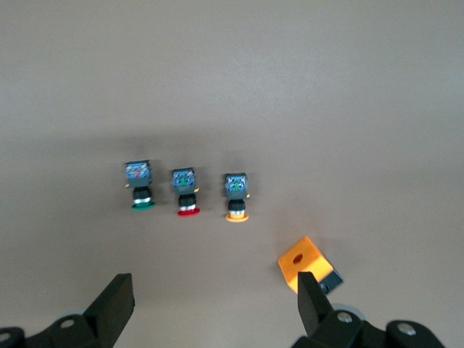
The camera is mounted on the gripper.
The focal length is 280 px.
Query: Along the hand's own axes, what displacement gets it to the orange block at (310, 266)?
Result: 136 millimetres right, 117 millimetres down, 268 millimetres forward
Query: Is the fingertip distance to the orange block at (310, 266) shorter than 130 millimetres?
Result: no
